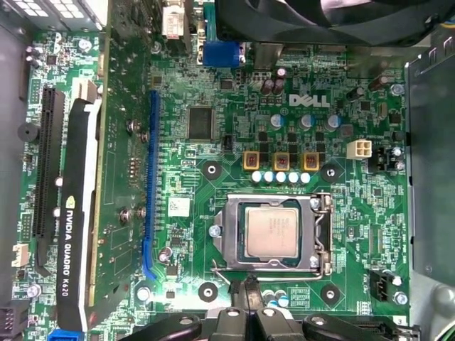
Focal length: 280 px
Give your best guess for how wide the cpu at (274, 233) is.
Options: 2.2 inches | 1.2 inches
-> 1.2 inches
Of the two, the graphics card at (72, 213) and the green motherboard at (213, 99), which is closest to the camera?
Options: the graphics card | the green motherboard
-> the graphics card
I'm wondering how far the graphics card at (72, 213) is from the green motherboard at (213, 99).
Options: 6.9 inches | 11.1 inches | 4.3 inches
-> 4.3 inches
